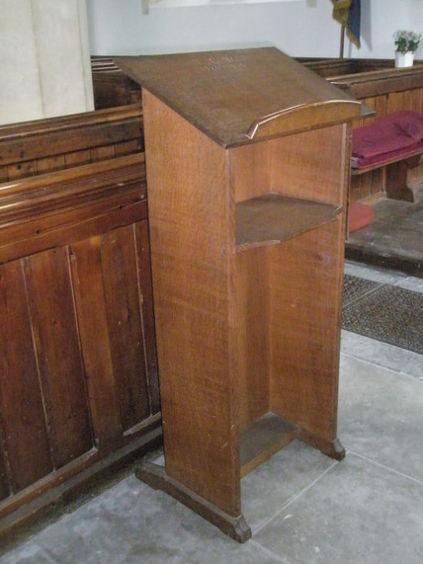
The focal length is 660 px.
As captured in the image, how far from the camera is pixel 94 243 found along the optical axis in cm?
183

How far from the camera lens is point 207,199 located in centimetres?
152

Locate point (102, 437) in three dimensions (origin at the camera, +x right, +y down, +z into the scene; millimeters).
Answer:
(-333, 473, 2018)

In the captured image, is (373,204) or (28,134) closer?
(28,134)

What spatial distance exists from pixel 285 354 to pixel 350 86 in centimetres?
229

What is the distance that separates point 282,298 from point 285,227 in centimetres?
44

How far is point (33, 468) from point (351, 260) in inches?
97.1

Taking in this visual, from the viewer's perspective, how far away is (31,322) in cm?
173

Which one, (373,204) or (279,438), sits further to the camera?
(373,204)

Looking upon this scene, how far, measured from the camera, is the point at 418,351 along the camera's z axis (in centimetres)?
275

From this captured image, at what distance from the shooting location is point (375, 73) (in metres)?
4.29

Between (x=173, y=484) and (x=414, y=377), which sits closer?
(x=173, y=484)

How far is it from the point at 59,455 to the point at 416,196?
3.43 meters

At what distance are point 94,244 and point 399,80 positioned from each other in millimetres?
3305

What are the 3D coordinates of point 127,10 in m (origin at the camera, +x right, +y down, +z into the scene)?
(-1.00, -3.26, 7.94)

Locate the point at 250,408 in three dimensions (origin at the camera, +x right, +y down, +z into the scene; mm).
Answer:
(128, 415, 2170)

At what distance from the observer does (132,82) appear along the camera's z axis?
4244mm

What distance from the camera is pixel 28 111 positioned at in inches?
78.7

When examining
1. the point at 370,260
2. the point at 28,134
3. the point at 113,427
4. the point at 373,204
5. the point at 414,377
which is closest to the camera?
the point at 28,134

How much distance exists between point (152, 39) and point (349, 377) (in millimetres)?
6268

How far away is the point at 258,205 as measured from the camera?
74.0 inches

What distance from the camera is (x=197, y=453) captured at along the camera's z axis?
184cm

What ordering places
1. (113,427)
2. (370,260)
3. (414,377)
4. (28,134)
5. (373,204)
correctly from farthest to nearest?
(373,204), (370,260), (414,377), (113,427), (28,134)
